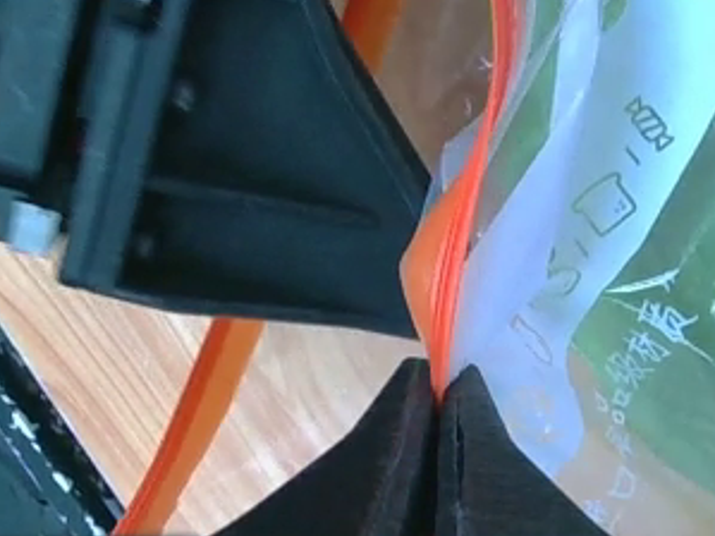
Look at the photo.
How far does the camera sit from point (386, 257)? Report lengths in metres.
0.195
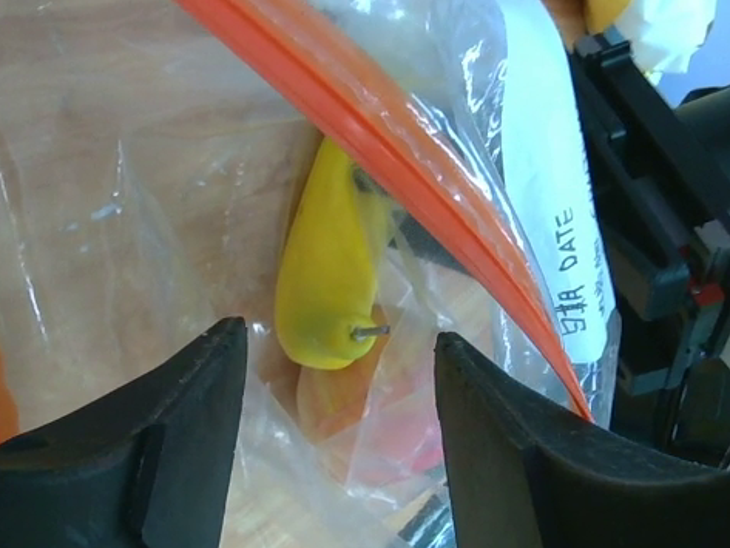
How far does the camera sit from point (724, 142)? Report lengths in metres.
0.184
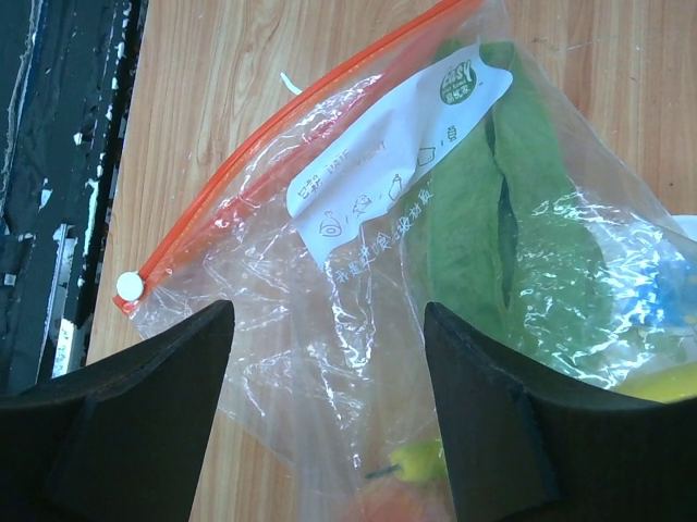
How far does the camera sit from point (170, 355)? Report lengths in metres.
0.096
